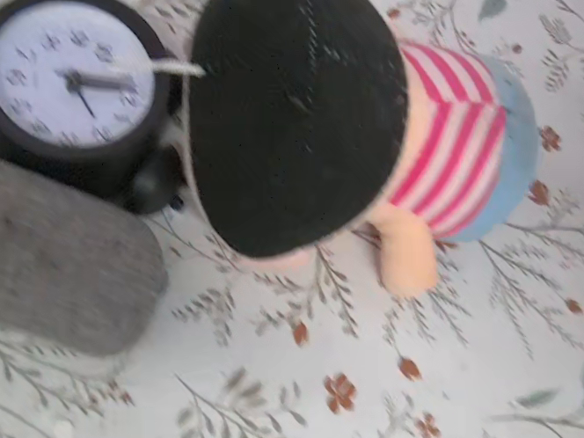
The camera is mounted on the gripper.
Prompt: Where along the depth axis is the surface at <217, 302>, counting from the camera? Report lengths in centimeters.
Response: Roughly 26.9 centimeters.

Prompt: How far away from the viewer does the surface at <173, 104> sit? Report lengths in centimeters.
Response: Roughly 27.2 centimeters.

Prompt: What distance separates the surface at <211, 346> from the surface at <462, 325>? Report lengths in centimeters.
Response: Roughly 12.9 centimeters.

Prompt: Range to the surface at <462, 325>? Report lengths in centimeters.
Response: Roughly 30.5 centimeters.

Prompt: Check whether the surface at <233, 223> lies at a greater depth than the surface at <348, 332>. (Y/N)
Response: N.

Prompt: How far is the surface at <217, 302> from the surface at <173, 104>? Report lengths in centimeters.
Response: Roughly 8.9 centimeters.

